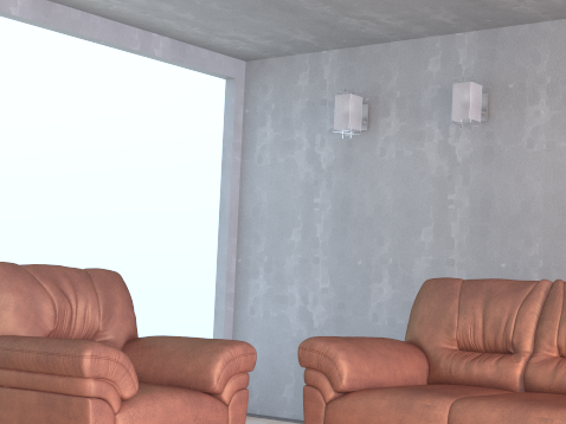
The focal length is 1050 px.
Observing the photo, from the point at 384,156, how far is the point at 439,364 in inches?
80.9

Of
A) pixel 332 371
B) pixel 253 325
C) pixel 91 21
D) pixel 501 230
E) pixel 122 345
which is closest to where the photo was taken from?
pixel 332 371

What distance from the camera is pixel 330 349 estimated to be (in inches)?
180

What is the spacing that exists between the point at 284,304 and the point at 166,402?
2.92m

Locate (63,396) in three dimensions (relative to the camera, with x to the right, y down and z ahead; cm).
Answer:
(-83, 70, 403)

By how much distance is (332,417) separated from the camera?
4.51 m

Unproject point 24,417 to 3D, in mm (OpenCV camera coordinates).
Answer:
(-1005, 805, 4177)

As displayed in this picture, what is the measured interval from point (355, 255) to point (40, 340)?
2953 mm

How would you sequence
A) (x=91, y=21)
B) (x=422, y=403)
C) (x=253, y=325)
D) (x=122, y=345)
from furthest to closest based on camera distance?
(x=253, y=325)
(x=91, y=21)
(x=122, y=345)
(x=422, y=403)

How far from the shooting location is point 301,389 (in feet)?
22.7

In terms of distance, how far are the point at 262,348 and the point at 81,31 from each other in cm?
236

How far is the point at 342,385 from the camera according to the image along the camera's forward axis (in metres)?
4.50

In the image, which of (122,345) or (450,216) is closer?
(122,345)

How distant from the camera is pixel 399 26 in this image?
632cm

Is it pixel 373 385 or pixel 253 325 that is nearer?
pixel 373 385

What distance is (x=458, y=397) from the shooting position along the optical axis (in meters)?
4.23

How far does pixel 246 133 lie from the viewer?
7460mm

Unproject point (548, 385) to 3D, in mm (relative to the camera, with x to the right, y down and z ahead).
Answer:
(1162, 758, 4481)

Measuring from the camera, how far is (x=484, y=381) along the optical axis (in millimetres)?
4701

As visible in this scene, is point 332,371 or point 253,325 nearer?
point 332,371

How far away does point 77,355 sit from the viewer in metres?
3.94

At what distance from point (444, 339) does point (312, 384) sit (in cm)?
76

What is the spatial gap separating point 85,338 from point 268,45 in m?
2.89
